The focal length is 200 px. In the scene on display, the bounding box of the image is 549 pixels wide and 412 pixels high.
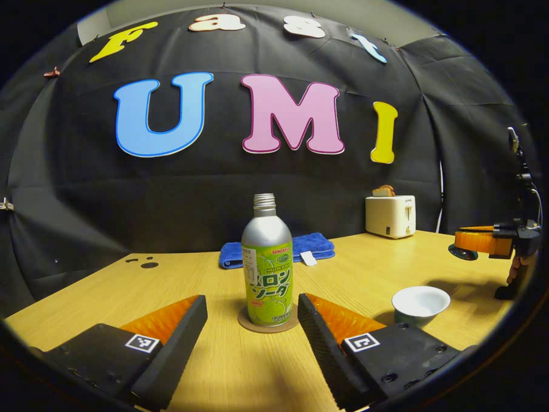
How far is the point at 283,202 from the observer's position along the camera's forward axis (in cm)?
63.1

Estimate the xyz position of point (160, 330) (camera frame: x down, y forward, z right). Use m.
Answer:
(0.082, 0.076, -0.063)

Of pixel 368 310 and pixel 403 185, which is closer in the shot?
pixel 368 310

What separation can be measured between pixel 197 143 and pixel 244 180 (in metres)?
0.190

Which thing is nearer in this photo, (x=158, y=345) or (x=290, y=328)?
(x=158, y=345)

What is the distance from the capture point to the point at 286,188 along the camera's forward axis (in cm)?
62.0

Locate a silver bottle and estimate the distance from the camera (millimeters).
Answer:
(267, 272), 214 millimeters

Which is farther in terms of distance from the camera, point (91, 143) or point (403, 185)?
point (403, 185)

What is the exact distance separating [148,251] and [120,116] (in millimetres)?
524

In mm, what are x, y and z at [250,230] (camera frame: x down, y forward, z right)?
(33, 220, -27)

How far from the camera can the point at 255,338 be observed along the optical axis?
201mm

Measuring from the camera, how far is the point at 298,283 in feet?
1.257

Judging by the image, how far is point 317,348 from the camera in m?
0.084

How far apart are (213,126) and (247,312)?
531mm

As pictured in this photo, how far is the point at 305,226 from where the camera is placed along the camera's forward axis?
678 mm

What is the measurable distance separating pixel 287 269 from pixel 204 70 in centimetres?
66.3

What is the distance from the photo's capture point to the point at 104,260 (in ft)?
1.545

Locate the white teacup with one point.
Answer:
(419, 303)

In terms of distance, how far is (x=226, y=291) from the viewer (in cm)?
35.0

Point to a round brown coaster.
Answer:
(268, 328)
